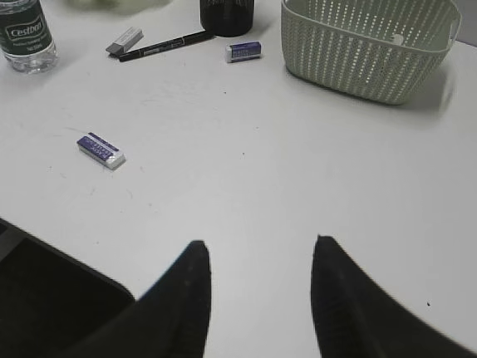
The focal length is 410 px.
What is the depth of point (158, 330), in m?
0.07
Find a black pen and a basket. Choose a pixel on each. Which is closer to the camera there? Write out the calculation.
Black pen: at (196, 37), depth ~ 57.2 cm
Basket: at (374, 50), depth ~ 46.1 cm
Compare the depths: 46.1 < 57.2
Closer to the camera: basket
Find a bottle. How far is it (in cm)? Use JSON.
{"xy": [27, 41], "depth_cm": 47.8}
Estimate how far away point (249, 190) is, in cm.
42.4
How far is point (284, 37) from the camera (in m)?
0.51
